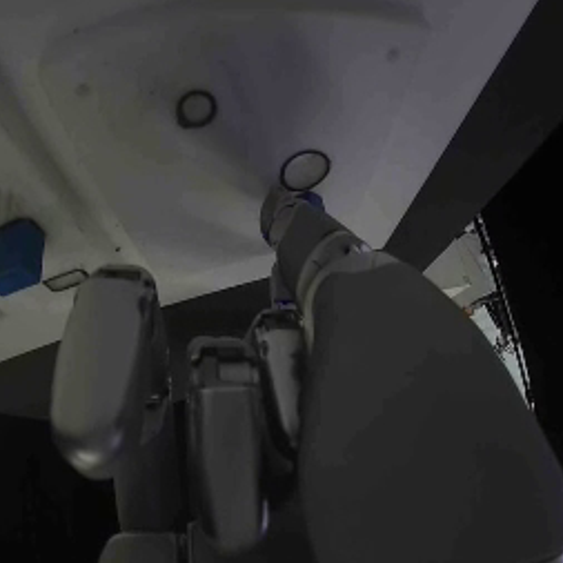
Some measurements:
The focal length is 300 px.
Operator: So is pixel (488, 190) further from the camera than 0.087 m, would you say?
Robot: yes
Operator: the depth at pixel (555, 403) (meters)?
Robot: 0.631 m
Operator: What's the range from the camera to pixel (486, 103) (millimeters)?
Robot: 111 mm
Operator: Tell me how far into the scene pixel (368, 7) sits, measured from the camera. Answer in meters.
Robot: 0.069 m
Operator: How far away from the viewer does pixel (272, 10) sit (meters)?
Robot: 0.065 m
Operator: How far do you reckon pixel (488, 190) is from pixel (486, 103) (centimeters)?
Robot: 9.9 cm
